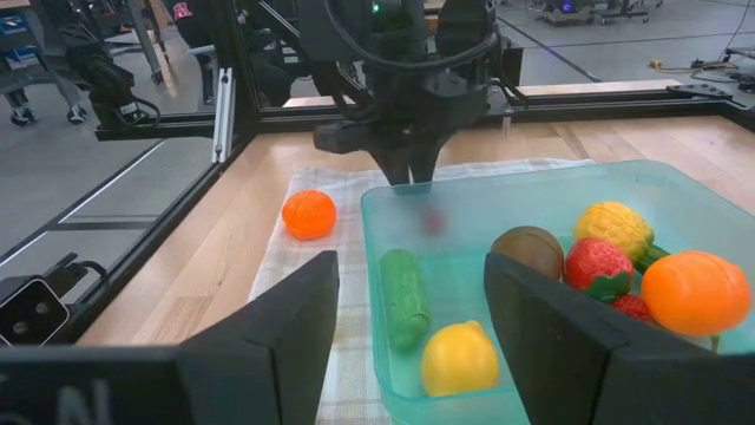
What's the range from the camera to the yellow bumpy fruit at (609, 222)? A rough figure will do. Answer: 294 mm
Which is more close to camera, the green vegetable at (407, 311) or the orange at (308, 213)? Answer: The green vegetable
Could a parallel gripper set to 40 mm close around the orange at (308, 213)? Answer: No
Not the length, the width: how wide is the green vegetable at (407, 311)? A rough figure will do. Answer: 28 mm
